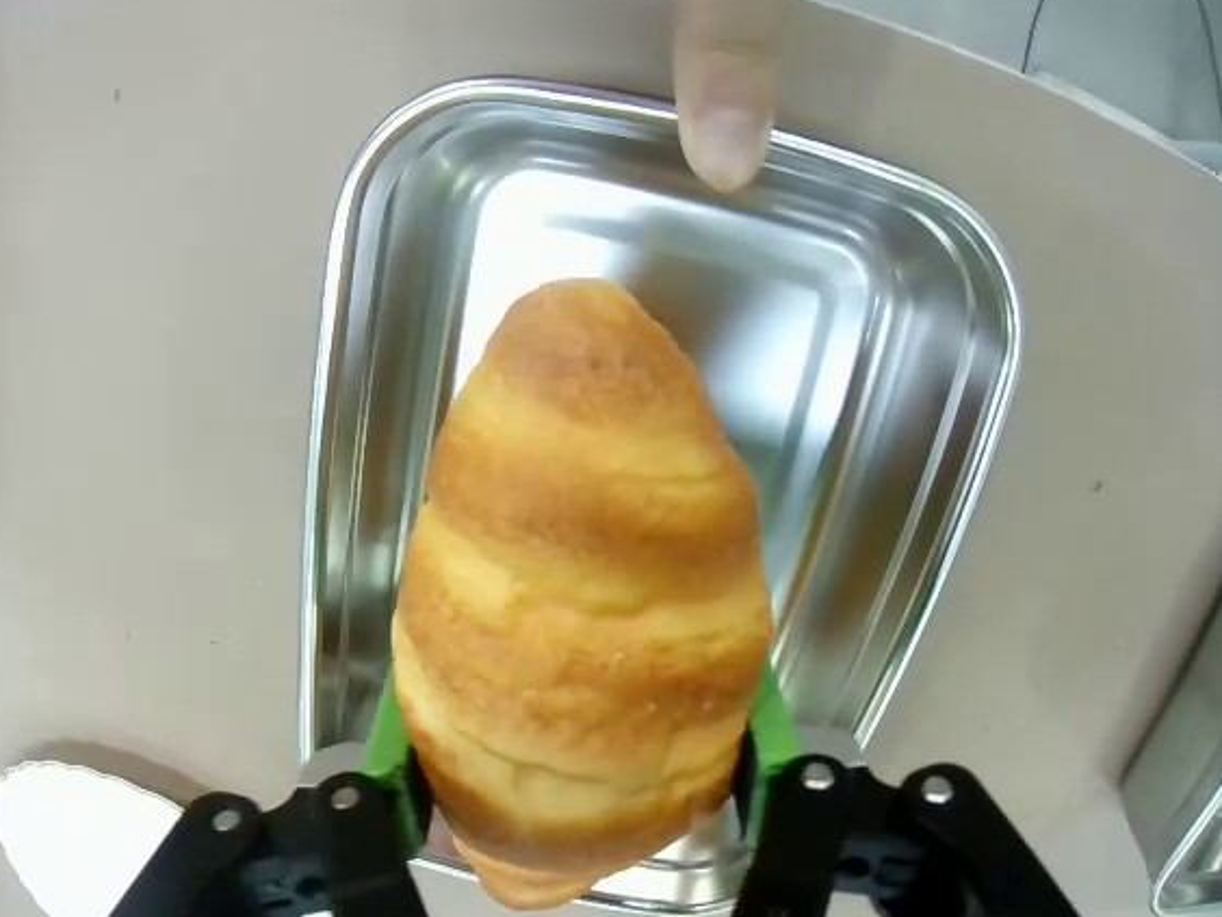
Looking at the picture, what's the actual width of the bread?
(A) 9.3 centimeters (B) 16.2 centimeters (C) 5.3 centimeters (D) 28.3 centimeters
(C)

From where this photo was taken, how far away is the bread?
(A) 17.0 centimeters (B) 9.6 centimeters (C) 30.0 centimeters (D) 5.4 centimeters
(B)

